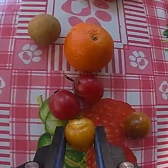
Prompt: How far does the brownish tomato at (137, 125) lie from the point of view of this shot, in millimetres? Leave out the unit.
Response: 133

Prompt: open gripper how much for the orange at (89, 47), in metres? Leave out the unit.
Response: 0.038

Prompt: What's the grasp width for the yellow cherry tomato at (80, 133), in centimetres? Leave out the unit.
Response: 1.9

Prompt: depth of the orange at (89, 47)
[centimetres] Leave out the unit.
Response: 12.6

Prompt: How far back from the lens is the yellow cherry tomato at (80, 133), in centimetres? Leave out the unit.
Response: 11.2

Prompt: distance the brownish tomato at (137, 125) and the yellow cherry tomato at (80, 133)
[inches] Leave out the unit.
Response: 1.9

